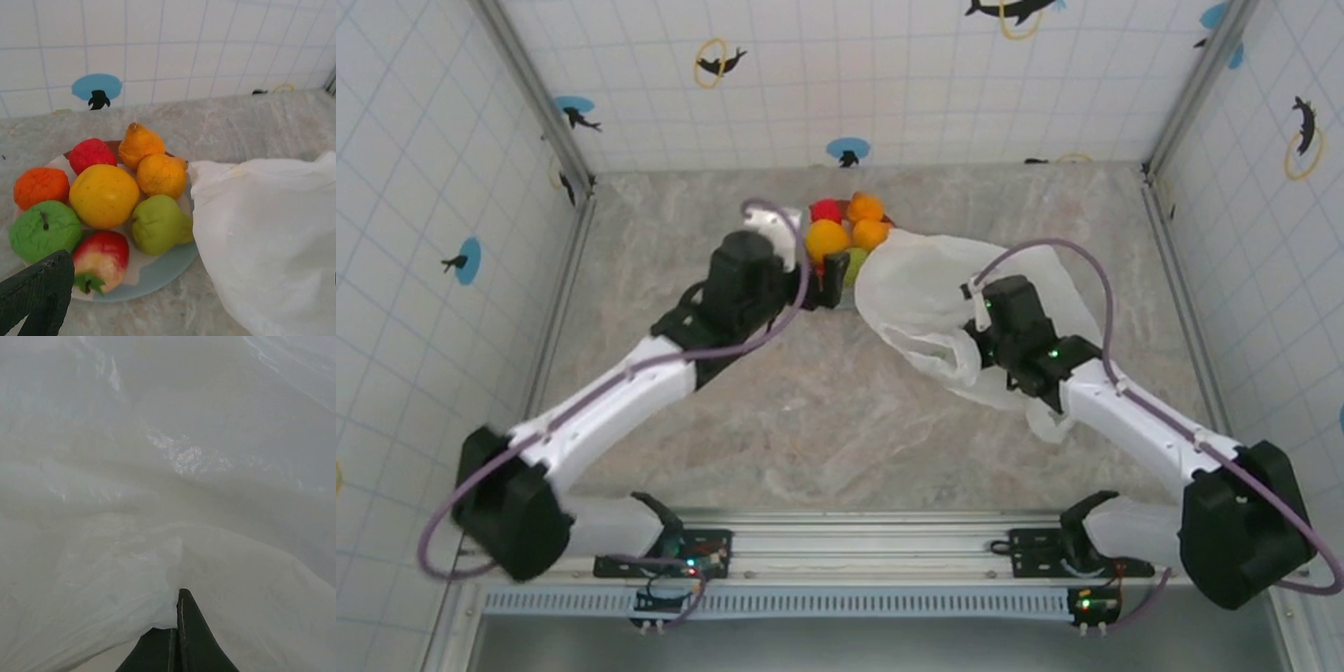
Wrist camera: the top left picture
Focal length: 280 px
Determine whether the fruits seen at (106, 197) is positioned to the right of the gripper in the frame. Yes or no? no
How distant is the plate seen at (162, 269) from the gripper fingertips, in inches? 10.3 inches
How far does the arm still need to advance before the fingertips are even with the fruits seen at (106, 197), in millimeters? 188 millimeters
